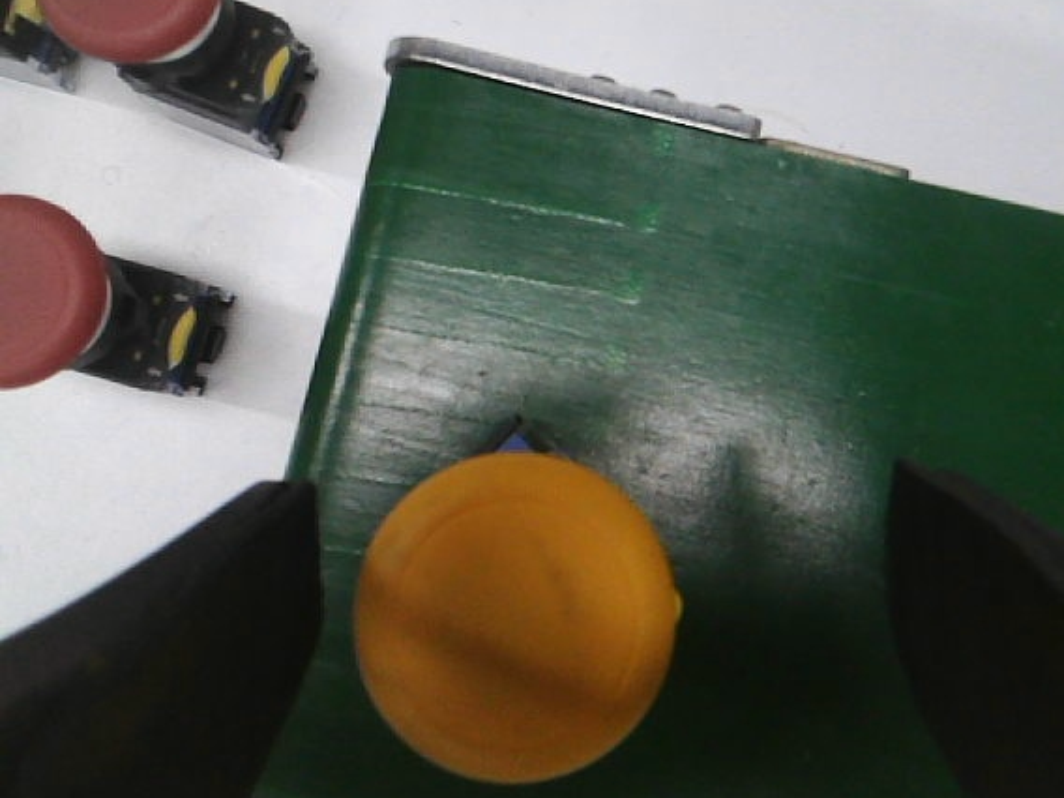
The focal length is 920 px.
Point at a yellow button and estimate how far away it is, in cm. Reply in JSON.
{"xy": [517, 607], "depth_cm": 11.1}
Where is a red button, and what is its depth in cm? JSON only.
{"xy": [51, 263], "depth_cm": 17.7}
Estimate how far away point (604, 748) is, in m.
0.110
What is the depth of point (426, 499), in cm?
11.4
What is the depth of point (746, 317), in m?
0.188
